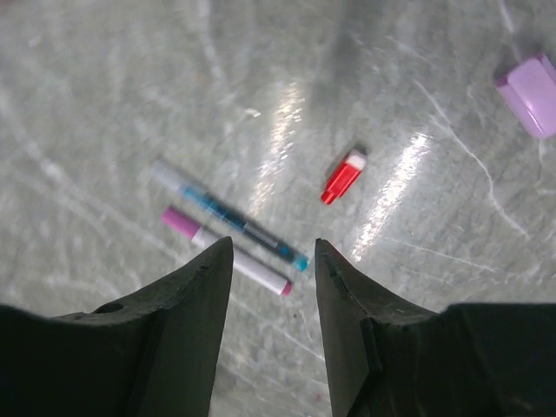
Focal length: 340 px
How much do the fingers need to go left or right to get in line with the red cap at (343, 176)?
Right: 4.2 cm.
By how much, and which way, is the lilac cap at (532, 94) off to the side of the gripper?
Right: 12.7 cm.
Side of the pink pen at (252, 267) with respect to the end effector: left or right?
Left.
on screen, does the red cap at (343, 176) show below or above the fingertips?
Above.
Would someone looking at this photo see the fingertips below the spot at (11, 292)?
No.
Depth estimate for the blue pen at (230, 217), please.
26.4 cm.
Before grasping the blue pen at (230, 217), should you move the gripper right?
No.
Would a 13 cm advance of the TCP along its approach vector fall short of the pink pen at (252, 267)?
No.
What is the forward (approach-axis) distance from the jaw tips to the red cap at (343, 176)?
7.3 cm.
